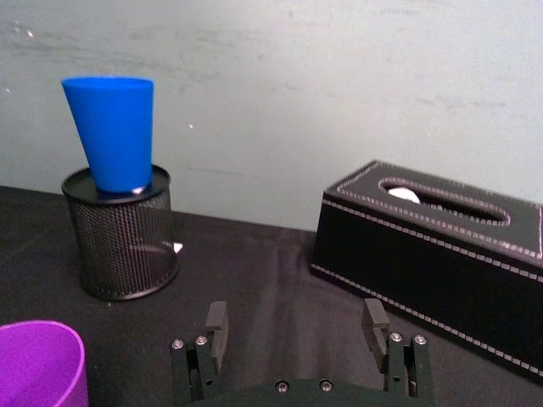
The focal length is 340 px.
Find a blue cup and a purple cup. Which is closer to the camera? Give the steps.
Blue cup: pixel (112, 106), depth ≈ 22.8 cm
Purple cup: pixel (42, 352), depth ≈ 16.3 cm
Depths: 16.3 < 22.8
Closer to the camera: purple cup
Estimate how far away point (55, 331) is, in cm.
16.0
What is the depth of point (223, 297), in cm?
30.3
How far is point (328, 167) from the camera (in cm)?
65.3
